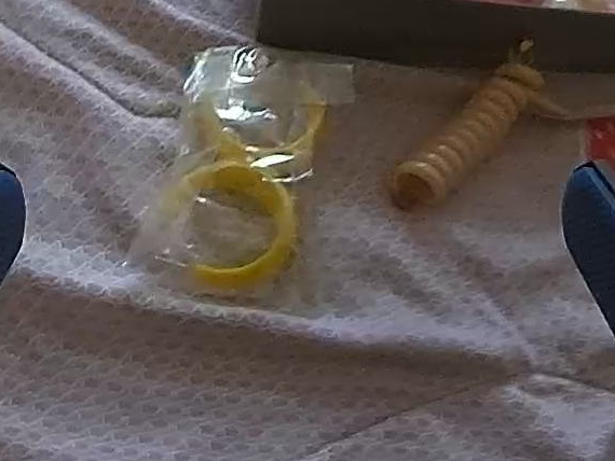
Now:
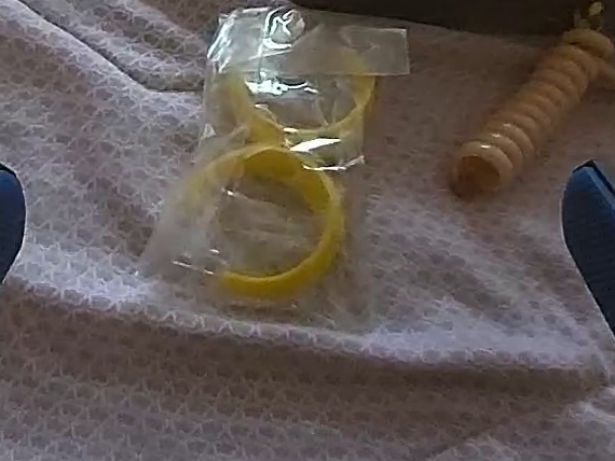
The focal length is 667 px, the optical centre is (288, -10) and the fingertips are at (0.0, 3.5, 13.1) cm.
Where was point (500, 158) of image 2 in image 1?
[433, 175]
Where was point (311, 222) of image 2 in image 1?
[268, 224]
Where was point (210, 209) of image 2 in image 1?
[185, 213]
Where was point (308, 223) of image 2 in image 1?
[265, 225]
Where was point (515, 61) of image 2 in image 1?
[453, 92]
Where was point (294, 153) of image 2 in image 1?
[254, 168]
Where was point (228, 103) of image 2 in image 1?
[200, 127]
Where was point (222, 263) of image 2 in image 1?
[195, 257]
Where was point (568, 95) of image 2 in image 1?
[499, 121]
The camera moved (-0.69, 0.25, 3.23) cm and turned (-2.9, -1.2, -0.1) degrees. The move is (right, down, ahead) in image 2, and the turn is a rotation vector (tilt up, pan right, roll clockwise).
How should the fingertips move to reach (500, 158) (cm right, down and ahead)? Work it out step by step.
Same point in image 1: (433, 175)
Lens distortion: too large to triangulate
Estimated depth ≈ 16.1 cm
Right of the camera ≈ 5.4 cm
Down from the camera ≈ 4.3 cm
Offset = (right, down, depth) − fingertips = (5.4, 4.3, 16.1) − (0.0, 3.5, 13.1) = (5.4, 0.8, 3.0) cm
Between the fingers? no
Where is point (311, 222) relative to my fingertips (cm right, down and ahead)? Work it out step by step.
Same point in image 1: (268, 224)
Lens distortion: small
Without the rotation = (268, 224) rotated by (2.9, 1.2, 0.1) degrees = (282, 187)
Parallax in y = 187 − 222 = -35 px
Pixels from centre = 187 − (-10) = 197 px
Depth = (focal length × move down − pixels from centre × move ahead) / parallax = (667 × 0.25 − 197 × 3.23) / (-35) = (166.75 − 636.31) / (-35) = -469.56 / (-35) = 13.4 cm
Right of the camera ≈ 0.5 cm
Down from the camera ≈ 4.9 cm
Offset = (right, down, depth) − fingertips = (0.5, 4.9, 13.4) − (0.0, 3.5, 13.1) = (0.5, 1.4, 0.3) cm
Between the fingers? maybe
